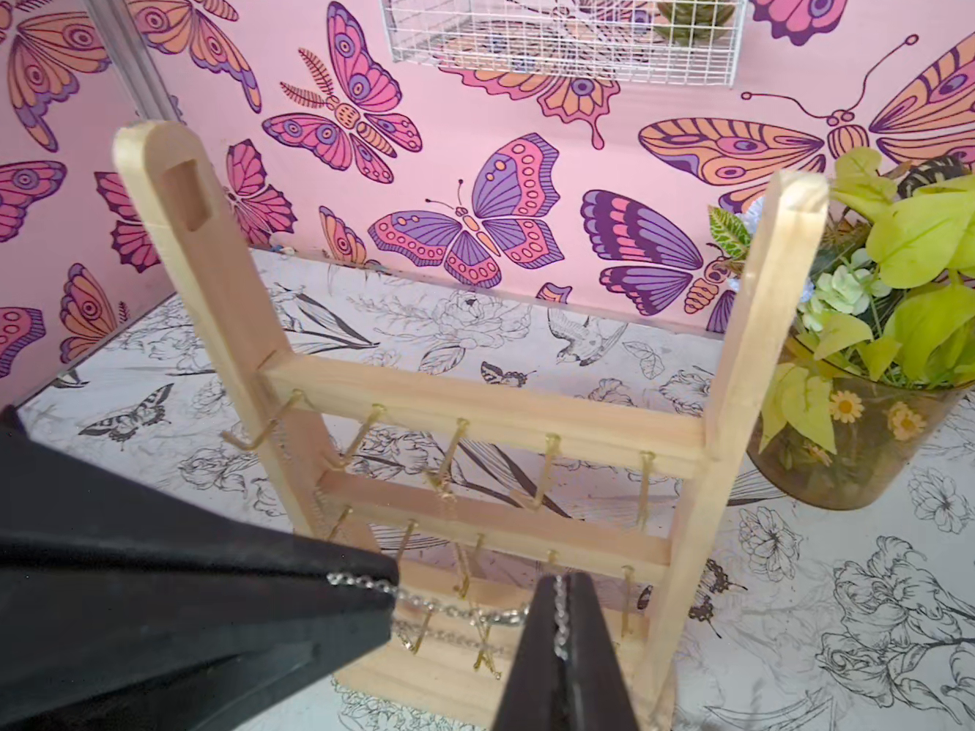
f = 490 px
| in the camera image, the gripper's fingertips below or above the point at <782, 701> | above |
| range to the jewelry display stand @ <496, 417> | 0.212 m |
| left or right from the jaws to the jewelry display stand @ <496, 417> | left |
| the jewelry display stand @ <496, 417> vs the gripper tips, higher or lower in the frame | higher |
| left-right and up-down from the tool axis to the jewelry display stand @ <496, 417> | 0.030 m to the left / 0.040 m down |
